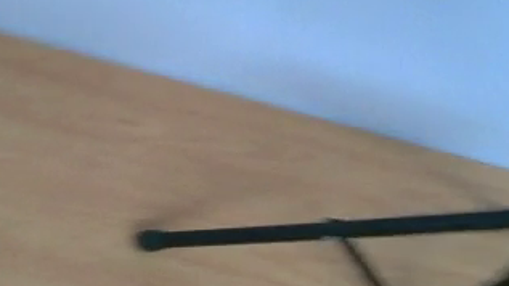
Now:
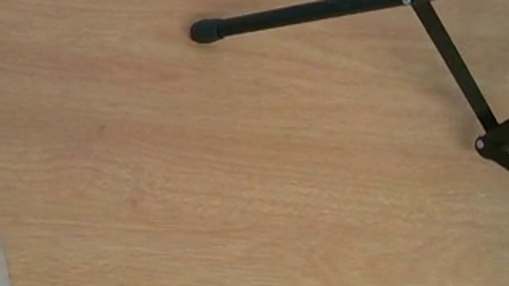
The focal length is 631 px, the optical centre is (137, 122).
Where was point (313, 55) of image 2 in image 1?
[283, 276]
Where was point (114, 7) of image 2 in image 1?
[109, 212]
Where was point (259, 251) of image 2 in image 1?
out of view
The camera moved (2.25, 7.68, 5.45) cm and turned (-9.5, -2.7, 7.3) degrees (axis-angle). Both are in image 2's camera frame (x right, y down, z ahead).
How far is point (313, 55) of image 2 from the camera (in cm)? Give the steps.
In image 1: (283, 276)
Lens distortion: small
Corrected for the turn = (283, 276) rotated by (9.5, 2.7, -7.3) degrees = (322, 149)
Parallax in y = 149 − 55 = 94 px
Pixels from centre = 149 − 122 = 27 px
Depth = (focal length × move down − pixels from centre × move ahead) ÷ parallax = (631 × 7.68 − 27 × 5.45) ÷ 94 = (4846.08 − 147.15) ÷ 94 = 4698.93 ÷ 94 = 50.0 cm
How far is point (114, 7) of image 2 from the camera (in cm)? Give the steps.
In image 1: (109, 212)
Lens distortion: small
Corrected for the turn = (109, 212) rotated by (9.5, 2.7, -7.3) degrees = (144, 108)
Parallax in y = 108 − 7 = 101 px
Pixels from centre = 108 − 122 = -14 px
Depth = (focal length × move down − pixels from centre × move ahead) ÷ parallax = (631 × 7.68 − (-14) × 5.45) ÷ 101 = (4846.08 − (-76.3)) ÷ 101 = 4922.38 ÷ 101 = 48.7 cm
